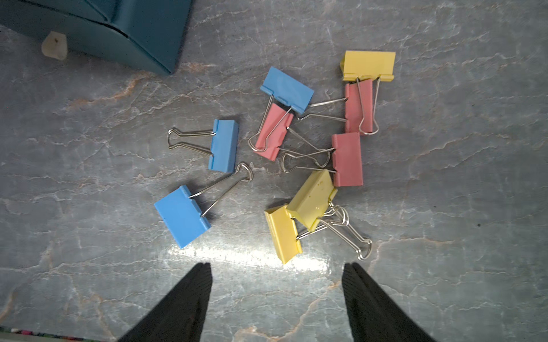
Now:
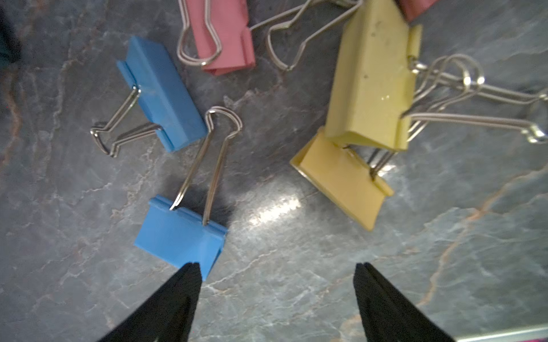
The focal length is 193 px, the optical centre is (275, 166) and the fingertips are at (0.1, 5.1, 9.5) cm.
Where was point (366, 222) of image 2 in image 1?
[284, 263]
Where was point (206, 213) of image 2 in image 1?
[205, 210]
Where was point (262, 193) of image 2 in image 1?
[240, 218]
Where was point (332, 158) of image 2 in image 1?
[284, 220]
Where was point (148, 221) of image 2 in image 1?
[171, 196]
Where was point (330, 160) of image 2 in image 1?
[283, 220]
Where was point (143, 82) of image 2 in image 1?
[220, 133]
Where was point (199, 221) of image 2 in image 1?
[200, 213]
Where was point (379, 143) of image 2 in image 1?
[305, 224]
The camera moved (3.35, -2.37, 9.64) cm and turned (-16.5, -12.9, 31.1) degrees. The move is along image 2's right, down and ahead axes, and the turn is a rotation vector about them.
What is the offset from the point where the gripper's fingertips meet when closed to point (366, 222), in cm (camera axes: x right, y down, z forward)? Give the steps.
Match in image 1: (284, 263)
Lens distortion: small, but non-square pixels can throw off triangulation
Estimated depth ≈ 9.8 cm
Right of the camera ≈ 4.7 cm
Down from the camera ≈ 2.7 cm
From the fingertips = (right, down, depth) - fingertips = (4.7, 2.7, 9.8) - (0.1, 5.1, 9.5) = (4.6, -2.4, 0.3) cm
Is that point where the fingertips would close? no
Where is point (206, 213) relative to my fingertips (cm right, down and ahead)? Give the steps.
Match in image 1: (205, 210)
Lens distortion: small
Corrected for the turn = (205, 210) rotated by (16.5, 12.9, -31.1) degrees = (267, 172)
Parallax in x = 267 - 206 = 61 px
Pixels from centre = 267 - 275 = -8 px
Depth = (focal length * move right - pixels from centre * move ahead) / parallax = (193 * 3.35 - (-8) * 9.64) / 61 = (646.55 - (-77.12)) / 61 = 723.67 / 61 = 11.9 cm
Right of the camera ≈ -4.3 cm
Down from the camera ≈ 2.7 cm
From the fingertips = (right, down, depth) - fingertips = (-4.3, 2.7, 11.9) - (0.1, 5.1, 9.5) = (-4.4, -2.4, 2.4) cm
Is that point where the fingertips would close? no
